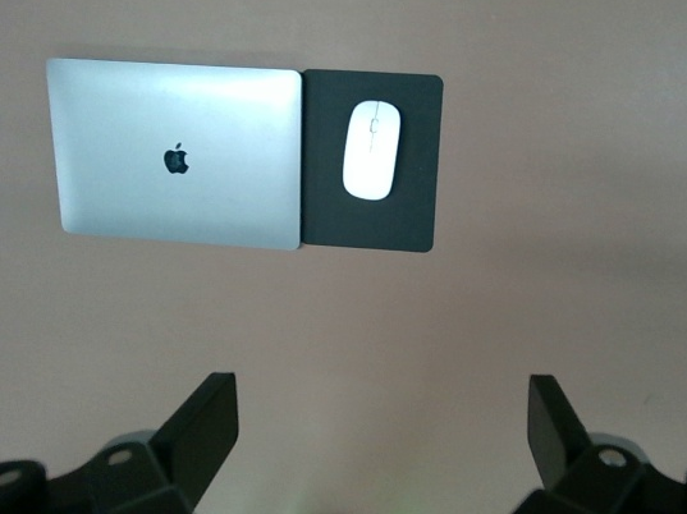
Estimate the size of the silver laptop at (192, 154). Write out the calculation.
Actual span ≈ 30.5 cm
Edge pixels: (53, 147), (300, 160)
Apparent span = √((300 − 53)² + (160 − 147)²) = 247 px
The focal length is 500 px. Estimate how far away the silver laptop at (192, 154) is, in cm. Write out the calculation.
Depth = focal length × actual span ÷ apparent span = 500 × 30.5 ÷ 247 = 61.7 cm
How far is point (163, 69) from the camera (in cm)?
56.7
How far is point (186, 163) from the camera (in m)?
0.587
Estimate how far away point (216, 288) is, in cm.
62.8
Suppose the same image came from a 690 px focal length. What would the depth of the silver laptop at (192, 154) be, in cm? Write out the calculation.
Depth = focal length × actual span ÷ apparent span = 690 × 30.5 ÷ 247 = 85.2 cm
